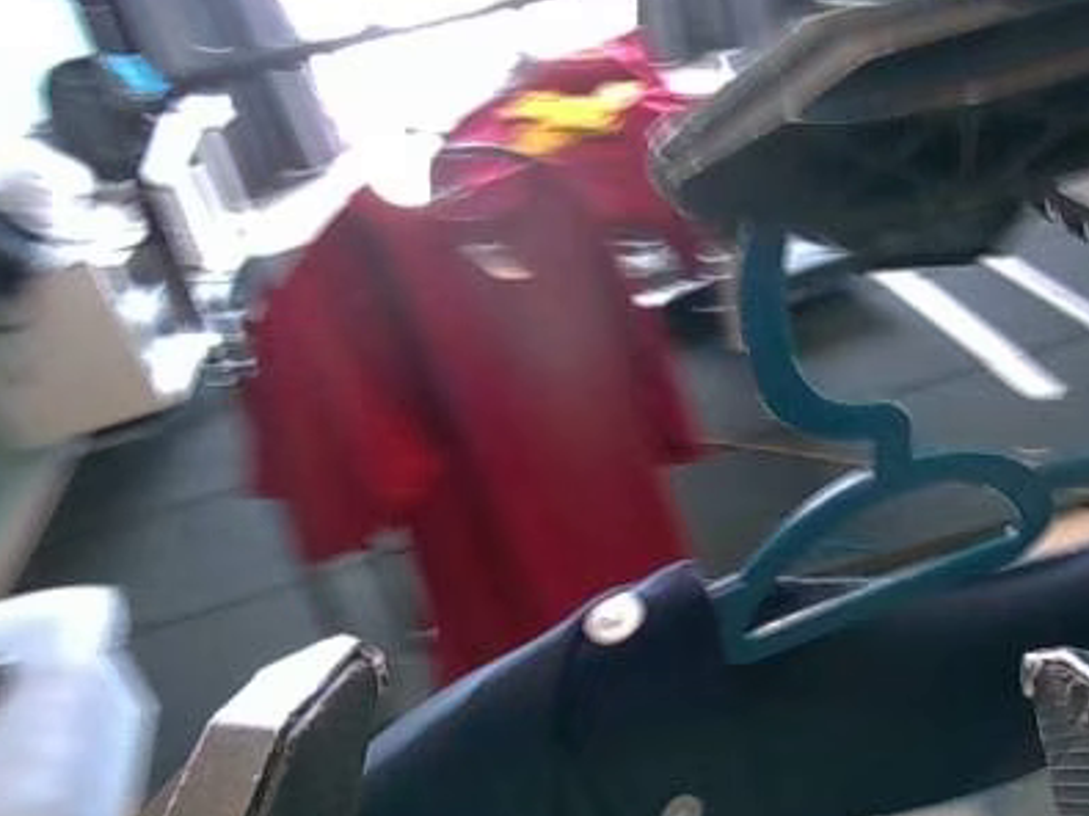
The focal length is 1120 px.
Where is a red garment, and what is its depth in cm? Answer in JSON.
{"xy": [494, 414], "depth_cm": 92.7}
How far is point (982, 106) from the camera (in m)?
0.147
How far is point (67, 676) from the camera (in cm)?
108.2
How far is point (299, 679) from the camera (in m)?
0.092
